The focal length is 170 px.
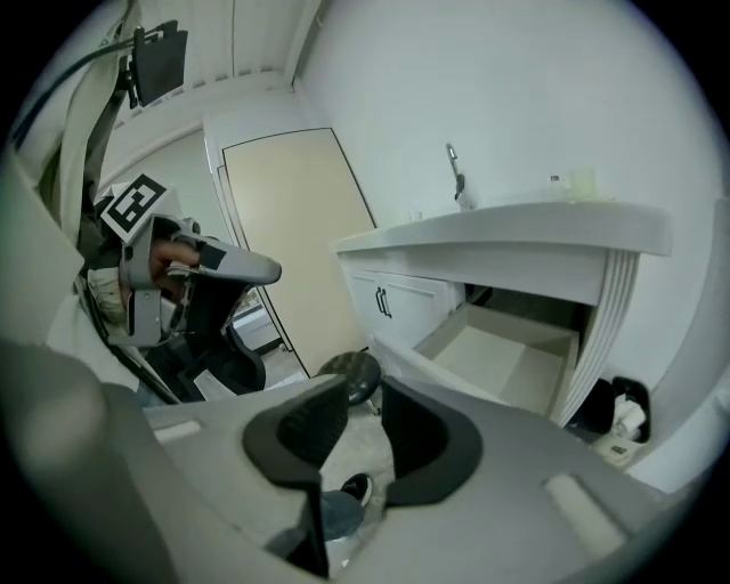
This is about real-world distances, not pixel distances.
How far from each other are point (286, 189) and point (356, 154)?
56.4 cm

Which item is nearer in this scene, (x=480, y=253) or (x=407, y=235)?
(x=480, y=253)

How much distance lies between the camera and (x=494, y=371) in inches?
10.67

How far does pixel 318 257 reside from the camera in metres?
1.126

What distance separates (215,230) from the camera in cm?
124.4

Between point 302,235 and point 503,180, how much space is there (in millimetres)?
1109

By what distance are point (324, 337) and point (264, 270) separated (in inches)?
42.15

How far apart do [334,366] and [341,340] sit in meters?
0.355

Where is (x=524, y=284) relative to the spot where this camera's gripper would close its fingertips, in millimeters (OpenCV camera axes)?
(267, -65, 122)

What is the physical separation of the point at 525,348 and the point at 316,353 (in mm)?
1123

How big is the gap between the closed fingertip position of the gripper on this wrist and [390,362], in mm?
173

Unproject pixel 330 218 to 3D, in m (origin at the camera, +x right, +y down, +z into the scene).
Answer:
(-0.259, -0.516, 1.152)

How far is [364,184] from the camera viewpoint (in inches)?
45.56

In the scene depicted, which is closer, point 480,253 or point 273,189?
point 480,253

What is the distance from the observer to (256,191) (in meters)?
0.949

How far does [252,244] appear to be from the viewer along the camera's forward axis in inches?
37.70

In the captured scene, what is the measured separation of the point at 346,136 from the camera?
3.444 ft

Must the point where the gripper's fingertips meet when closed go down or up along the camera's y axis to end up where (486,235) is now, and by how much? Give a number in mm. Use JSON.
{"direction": "up", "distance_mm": 134}

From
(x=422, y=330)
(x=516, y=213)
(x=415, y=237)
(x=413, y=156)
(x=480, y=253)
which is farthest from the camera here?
(x=413, y=156)

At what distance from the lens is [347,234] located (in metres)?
1.201

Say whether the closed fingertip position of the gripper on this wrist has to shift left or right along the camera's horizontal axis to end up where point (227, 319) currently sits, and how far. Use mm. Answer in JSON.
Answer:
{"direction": "left", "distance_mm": 141}

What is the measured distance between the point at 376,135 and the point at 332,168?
0.451 meters

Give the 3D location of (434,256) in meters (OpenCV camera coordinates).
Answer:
(0.152, -0.081, 0.374)

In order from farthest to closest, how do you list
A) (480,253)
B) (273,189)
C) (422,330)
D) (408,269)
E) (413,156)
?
1. (273,189)
2. (413,156)
3. (422,330)
4. (408,269)
5. (480,253)

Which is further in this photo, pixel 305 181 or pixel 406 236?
pixel 305 181

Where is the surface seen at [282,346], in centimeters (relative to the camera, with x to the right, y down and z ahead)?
(-84.4, 54.5, 158.3)

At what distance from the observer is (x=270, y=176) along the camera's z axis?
3.223 feet
